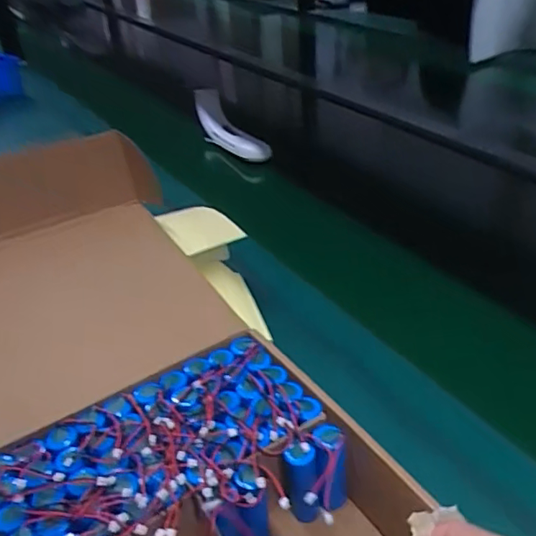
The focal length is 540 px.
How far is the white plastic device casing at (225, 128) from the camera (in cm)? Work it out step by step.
Opposite edges: (194, 90), (263, 162)
True span ≈ 16.6 cm
Span in pixels = √((263 − 194)² + (162 − 90)²) = 100 px
Distance = focal length × true span ÷ span in pixels = 540 × 16.6 ÷ 100 = 89.6 cm
